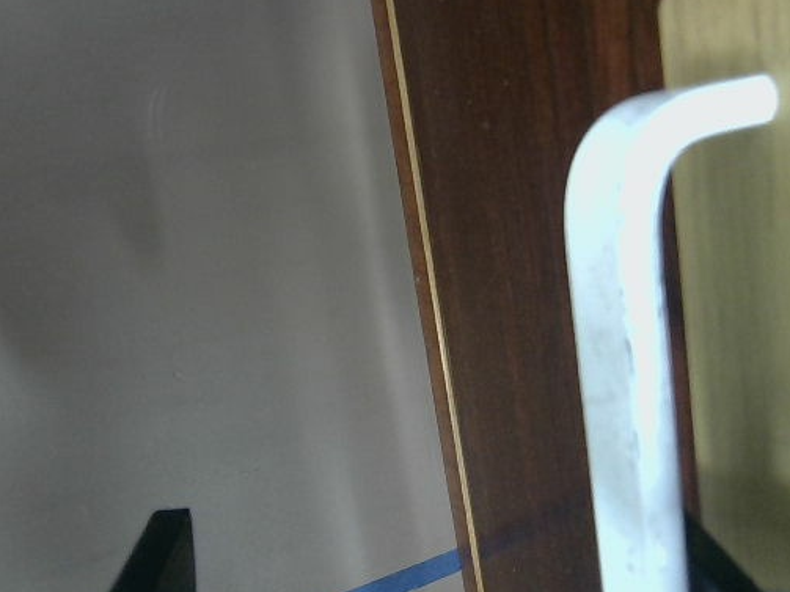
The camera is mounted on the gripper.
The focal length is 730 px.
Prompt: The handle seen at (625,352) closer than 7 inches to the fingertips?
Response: Yes.

